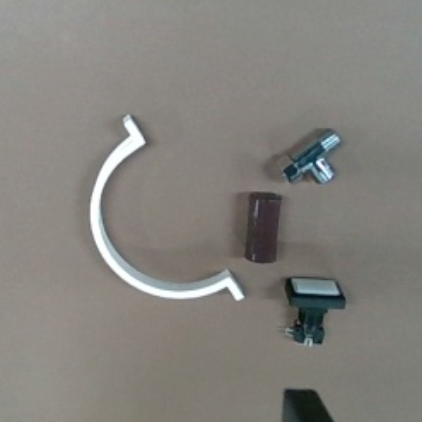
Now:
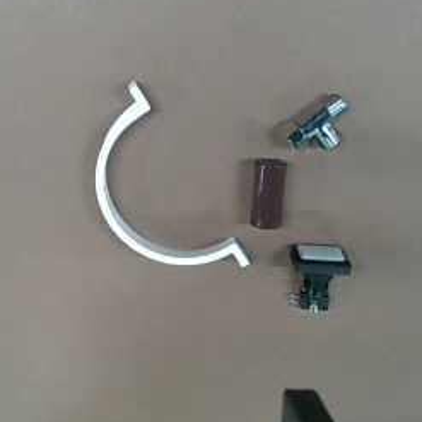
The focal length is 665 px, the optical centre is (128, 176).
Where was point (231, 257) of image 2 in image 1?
[225, 290]
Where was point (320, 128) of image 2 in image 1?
[314, 163]
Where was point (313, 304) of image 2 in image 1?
[308, 338]
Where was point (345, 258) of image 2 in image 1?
[340, 292]
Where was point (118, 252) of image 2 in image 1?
[113, 284]
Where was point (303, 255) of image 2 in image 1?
[297, 288]
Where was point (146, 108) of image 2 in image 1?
[140, 142]
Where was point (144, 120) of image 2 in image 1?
[139, 154]
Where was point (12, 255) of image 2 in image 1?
[6, 287]
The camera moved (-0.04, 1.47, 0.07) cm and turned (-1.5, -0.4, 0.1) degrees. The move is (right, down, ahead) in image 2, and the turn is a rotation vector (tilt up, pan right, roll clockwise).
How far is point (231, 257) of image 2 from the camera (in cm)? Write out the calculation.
In image 1: (225, 290)
Lens distortion: small
Without the rotation = (225, 290) rotated by (1.5, 0.4, -0.1) degrees = (230, 272)
Parallax in y = 272 - 257 = 15 px
Pixels from centre = 272 - 176 = 96 px
Depth = (focal length · move down - pixels from centre · move ahead) / parallax = (665 · 1.47 - 96 · 0.07) / 15 = (977.55 - 6.72) / 15 = 970.83 / 15 = 64.7 cm
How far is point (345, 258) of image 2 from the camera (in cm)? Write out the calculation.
In image 1: (340, 292)
Lens distortion: small
Without the rotation = (340, 292) rotated by (1.5, 0.4, -0.1) degrees = (344, 274)
Parallax in y = 274 - 258 = 16 px
Pixels from centre = 274 - 176 = 98 px
Depth = (focal length · move down - pixels from centre · move ahead) / parallax = (665 · 1.47 - 98 · 0.07) / 16 = (977.55 - 6.86) / 16 = 970.69 / 16 = 60.7 cm
